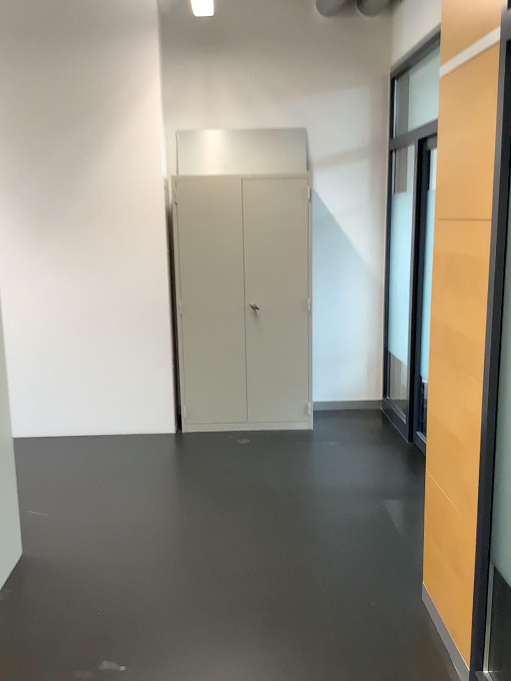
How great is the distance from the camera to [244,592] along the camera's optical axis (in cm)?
300

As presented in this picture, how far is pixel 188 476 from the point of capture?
438 centimetres

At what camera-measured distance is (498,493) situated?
220 centimetres

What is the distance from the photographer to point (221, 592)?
9.85 feet

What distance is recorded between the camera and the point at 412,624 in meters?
2.74

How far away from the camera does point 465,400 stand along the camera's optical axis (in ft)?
8.01

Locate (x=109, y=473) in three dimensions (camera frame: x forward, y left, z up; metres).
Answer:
(4.44, 0.93, -0.85)

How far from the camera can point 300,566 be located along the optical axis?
3231 millimetres

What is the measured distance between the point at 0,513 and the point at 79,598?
51 cm

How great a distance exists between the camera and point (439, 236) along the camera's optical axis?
8.60 ft

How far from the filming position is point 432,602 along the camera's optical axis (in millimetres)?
2689

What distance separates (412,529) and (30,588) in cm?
187

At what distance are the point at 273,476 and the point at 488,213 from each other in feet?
8.64

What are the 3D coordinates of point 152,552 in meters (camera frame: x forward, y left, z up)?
(3.37, 0.50, -1.03)

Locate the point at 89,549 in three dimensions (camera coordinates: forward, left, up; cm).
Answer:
(340, 81, -102)

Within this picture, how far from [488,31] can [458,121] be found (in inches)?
11.0
